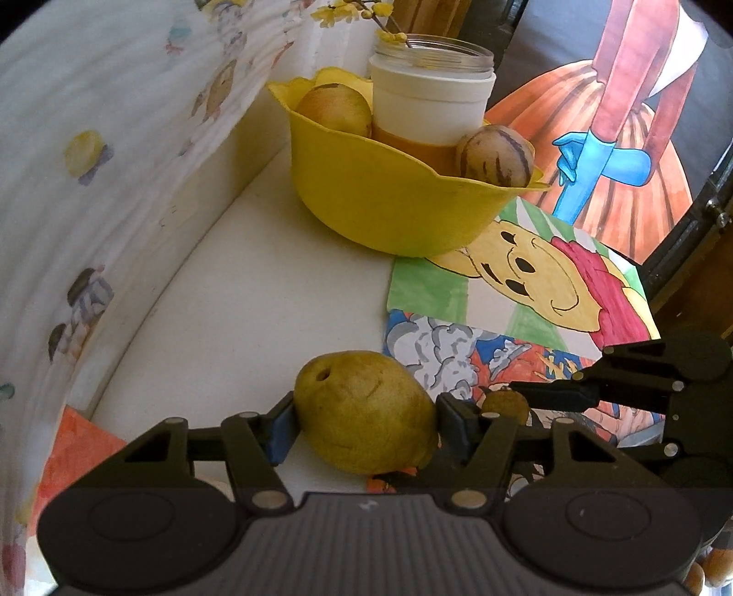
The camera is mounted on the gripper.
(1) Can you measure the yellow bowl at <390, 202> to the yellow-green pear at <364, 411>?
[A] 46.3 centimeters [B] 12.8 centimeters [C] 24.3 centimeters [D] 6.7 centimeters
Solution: B
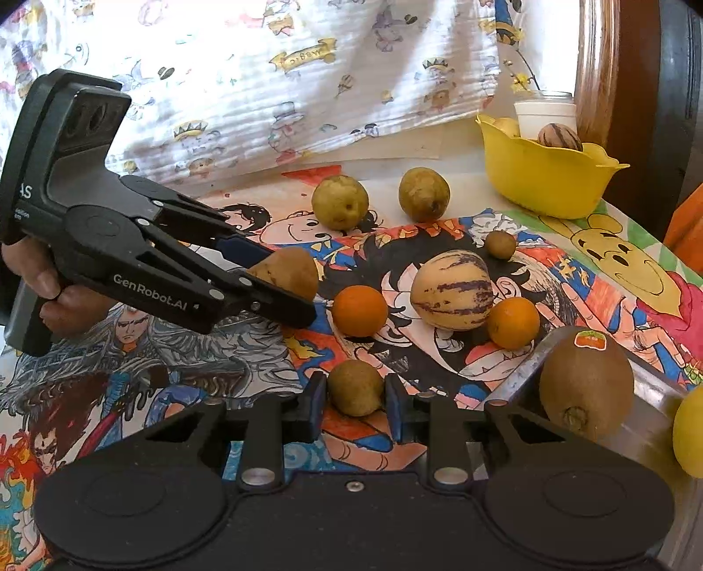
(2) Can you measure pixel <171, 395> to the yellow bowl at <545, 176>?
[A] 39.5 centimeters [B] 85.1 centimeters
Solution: A
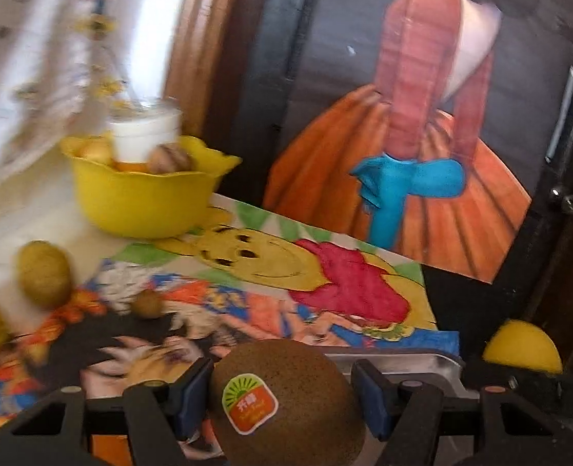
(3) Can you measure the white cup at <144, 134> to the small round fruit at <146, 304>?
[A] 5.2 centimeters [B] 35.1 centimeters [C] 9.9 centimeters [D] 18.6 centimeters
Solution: D
